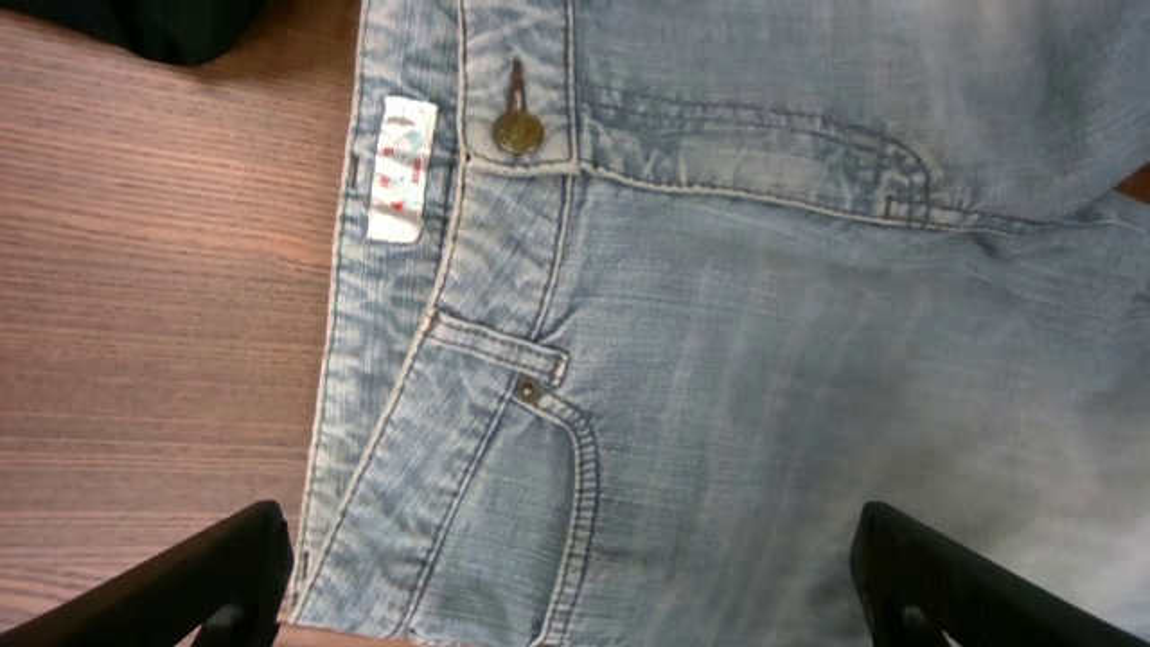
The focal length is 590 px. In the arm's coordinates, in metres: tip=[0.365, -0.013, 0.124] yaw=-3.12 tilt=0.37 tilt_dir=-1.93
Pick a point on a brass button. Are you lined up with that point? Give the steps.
Brass button: pixel (521, 132)
Where the gripper would land: (524, 375)
Gap right in the picture ~ -0.001 m
Gap up in the picture ~ 0.090 m
Picture right, in the arm's axes = (cos(yaw), sin(yaw)) = (cos(-3.12), sin(-3.12)) = (-1.000, -0.022)
Picture up, in the arm's axes = (-sin(yaw), cos(yaw)) = (0.022, -1.000)
Move = gap right * picture right + gap up * picture up = -0.001 * (-1.000, -0.022) + 0.090 * (0.022, -1.000) = (0.003, -0.090) m
New position = tip + move = (0.365, -0.013) + (0.003, -0.090) = (0.368, -0.103) m
Length of the move = sqrt(0.003**2 + (-0.090)**2) = 0.090 m
Lined up (within 0.02 m)? 0.090 >= 0.02, so no
